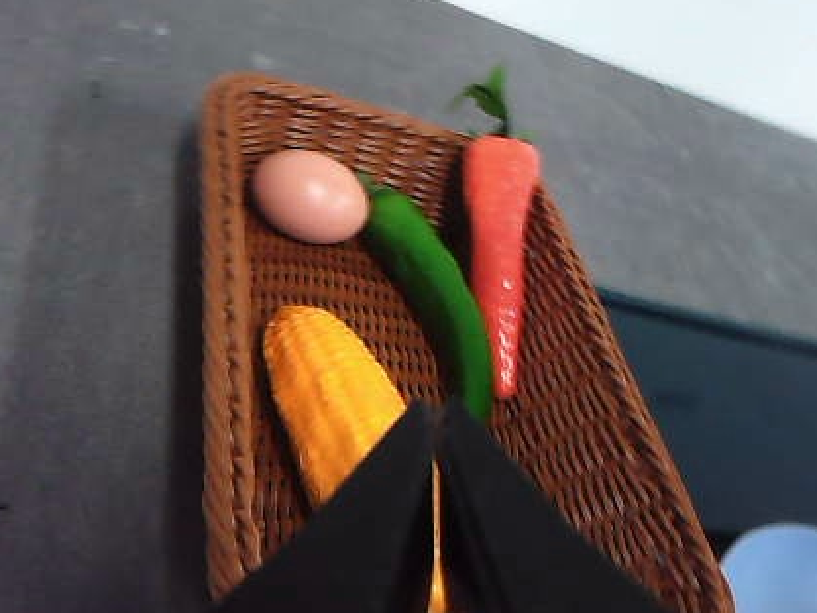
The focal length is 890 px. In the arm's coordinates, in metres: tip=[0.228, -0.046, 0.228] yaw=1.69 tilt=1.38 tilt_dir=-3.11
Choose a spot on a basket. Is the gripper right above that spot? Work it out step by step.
Basket: at (236, 327)
Spot straight below the gripper: below the image
Error right in the image ≈ -0.018 m
Error up in the image ≈ 0.157 m
Image right, in the arm's axes = (cos(yaw), sin(yaw)) = (cos(1.69), sin(1.69)) = (-0.119, 0.993)
Image up, in the arm's axes = (-sin(yaw), cos(yaw)) = (-0.993, -0.119)
Move = error right × image right + error up × image up = -0.018 × (-0.119, 0.993) + 0.157 × (-0.993, -0.119) = (-0.154, -0.037) m
Goal = tip + move = (0.228, -0.046) + (-0.154, -0.037) = (0.074, -0.083) m
Distance to move = √((-0.154)² + (-0.037)²) = 0.158 m
Lined up (within 0.02 m)? 0.158 ≥ 0.02, so no
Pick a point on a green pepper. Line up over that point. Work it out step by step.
Green pepper: at (433, 291)
Spot straight below the gripper: below the image
Error right in the image ≈ 0.069 m
Error up in the image ≈ 0.255 m
Image right, in the arm's axes = (cos(yaw), sin(yaw)) = (cos(1.69), sin(1.69)) = (-0.119, 0.993)
Image up, in the arm's axes = (-sin(yaw), cos(yaw)) = (-0.993, -0.119)
Move = error right × image right + error up × image up = 0.069 × (-0.119, 0.993) + 0.255 × (-0.993, -0.119) = (-0.261, 0.038) m
Goal = tip + move = (0.228, -0.046) + (-0.261, 0.038) = (-0.033, -0.008) m
Distance to move = √((-0.261)² + 0.038²) = 0.264 m
Already lined up (within 0.02 m)? 0.264 ≥ 0.02, so no
